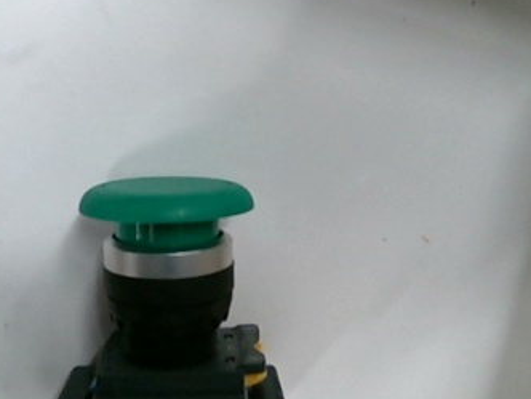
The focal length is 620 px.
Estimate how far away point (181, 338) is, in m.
0.138
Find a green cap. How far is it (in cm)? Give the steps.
Pixel: (170, 213)
Edges: (85, 214), (231, 214)
Apparent span = 231 - 85 = 146 px
Real span ≈ 3.2 cm
Depth = focal length · real span / apparent span = 620 · 3.2 / 146 = 13.6 cm
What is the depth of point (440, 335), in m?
0.181
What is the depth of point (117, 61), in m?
0.152
